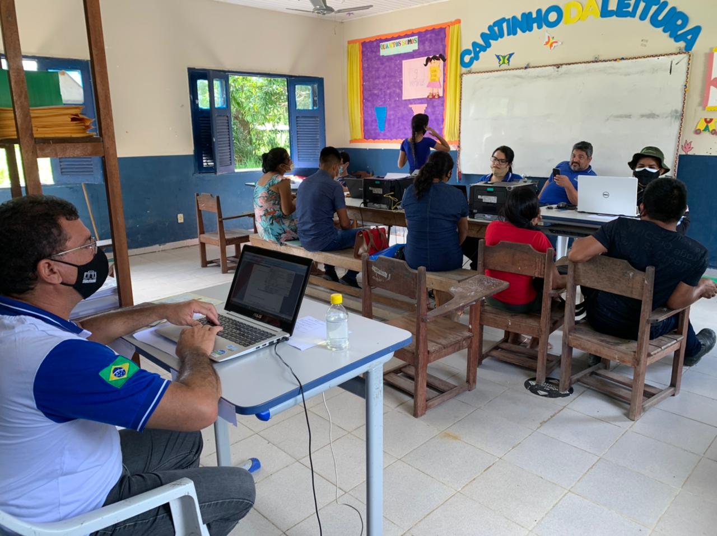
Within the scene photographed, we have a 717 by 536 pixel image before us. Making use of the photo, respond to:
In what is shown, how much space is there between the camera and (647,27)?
504cm

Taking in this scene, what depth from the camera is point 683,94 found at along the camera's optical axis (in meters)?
4.87

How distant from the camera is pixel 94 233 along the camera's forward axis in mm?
5609

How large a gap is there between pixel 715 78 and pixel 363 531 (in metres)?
4.82

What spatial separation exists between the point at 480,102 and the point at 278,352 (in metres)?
5.62

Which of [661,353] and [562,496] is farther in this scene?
[661,353]

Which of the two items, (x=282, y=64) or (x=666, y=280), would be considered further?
(x=282, y=64)

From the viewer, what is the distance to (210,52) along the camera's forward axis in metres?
6.52

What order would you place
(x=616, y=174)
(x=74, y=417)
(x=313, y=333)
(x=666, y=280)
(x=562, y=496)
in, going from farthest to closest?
(x=616, y=174) > (x=666, y=280) > (x=562, y=496) > (x=313, y=333) > (x=74, y=417)

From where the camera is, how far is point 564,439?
239 cm

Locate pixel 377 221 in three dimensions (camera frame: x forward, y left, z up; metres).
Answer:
(4.73, -0.16, 0.40)

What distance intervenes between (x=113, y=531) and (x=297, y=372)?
527 mm

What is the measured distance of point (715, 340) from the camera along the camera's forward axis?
3.20 metres

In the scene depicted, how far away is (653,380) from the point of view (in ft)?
9.61

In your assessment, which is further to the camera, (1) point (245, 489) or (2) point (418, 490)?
(2) point (418, 490)

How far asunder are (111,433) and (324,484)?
107cm

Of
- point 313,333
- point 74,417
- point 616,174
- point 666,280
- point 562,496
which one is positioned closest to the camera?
point 74,417

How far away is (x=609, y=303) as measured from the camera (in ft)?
8.59

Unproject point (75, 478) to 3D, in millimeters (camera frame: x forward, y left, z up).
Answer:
(1125, 584, -435)

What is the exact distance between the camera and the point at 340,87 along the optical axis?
313 inches

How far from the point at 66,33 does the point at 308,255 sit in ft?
11.9

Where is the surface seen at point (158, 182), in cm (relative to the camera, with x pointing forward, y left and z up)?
(634, 232, 100)

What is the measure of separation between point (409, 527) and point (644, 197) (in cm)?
176
